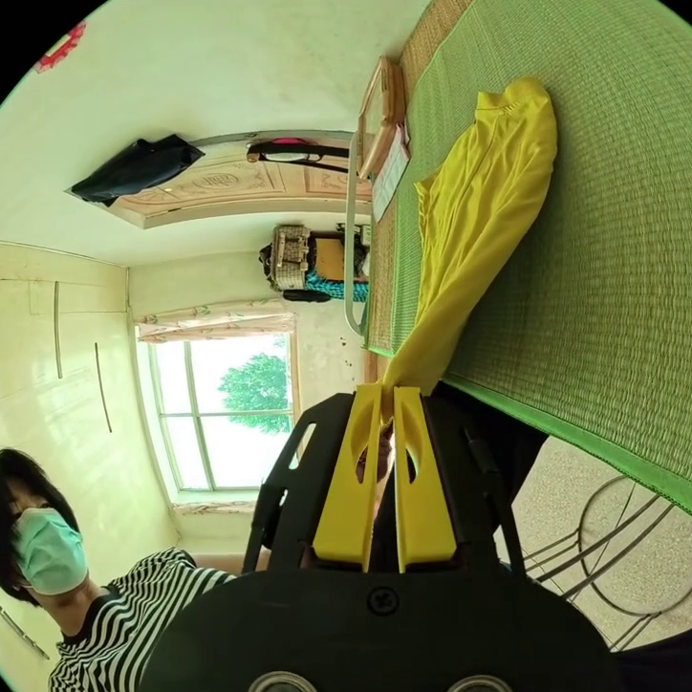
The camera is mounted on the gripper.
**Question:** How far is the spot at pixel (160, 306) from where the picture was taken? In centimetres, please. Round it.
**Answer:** 357

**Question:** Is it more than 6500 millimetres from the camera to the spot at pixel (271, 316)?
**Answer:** No.

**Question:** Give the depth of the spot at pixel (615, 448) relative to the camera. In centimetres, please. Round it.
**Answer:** 15

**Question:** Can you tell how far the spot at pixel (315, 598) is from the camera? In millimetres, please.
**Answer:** 39

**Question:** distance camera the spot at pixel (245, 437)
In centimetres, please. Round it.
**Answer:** 415

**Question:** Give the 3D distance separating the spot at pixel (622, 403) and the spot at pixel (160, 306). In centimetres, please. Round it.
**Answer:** 459

